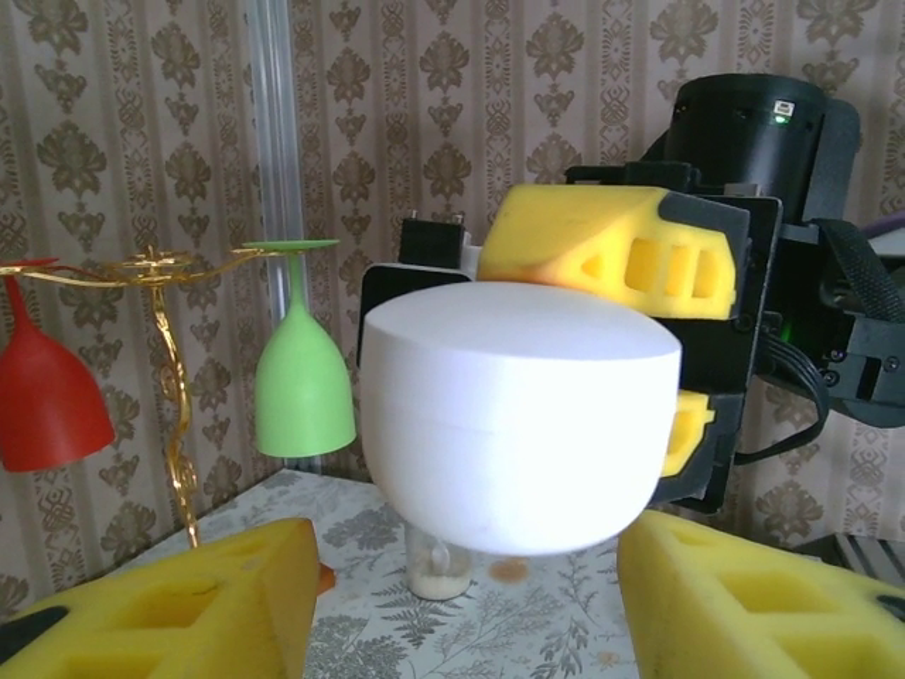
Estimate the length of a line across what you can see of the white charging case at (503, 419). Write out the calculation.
True span ~ 3.8 cm
Endpoints: (368, 466), (679, 359)
Apparent span = sqrt((679 - 368)**2 + (466 - 359)**2) = 329 px
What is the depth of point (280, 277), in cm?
81.8
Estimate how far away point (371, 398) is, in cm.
6.3
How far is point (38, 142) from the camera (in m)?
0.518
